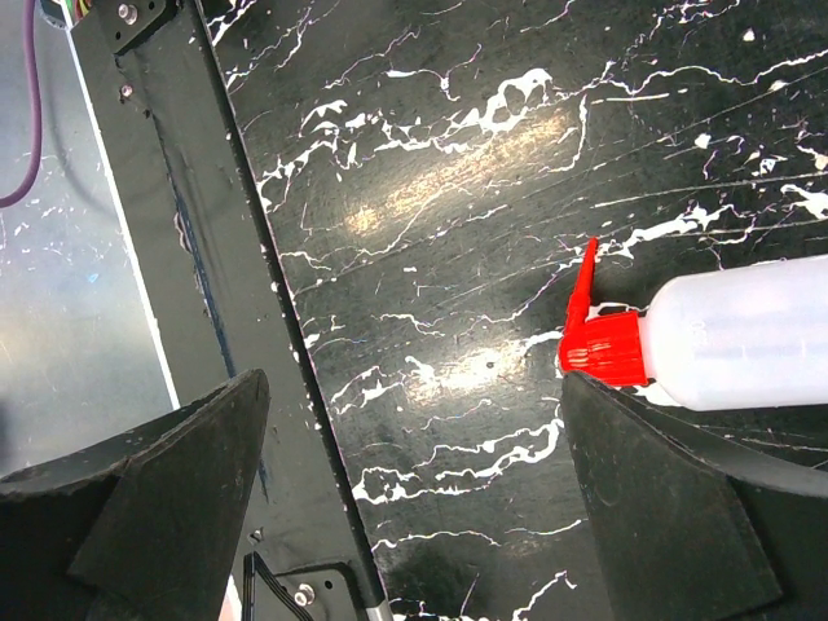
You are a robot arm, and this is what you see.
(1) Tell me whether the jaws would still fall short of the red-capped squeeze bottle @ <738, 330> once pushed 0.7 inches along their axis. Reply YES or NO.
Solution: YES
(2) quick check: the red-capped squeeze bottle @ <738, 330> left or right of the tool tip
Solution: right
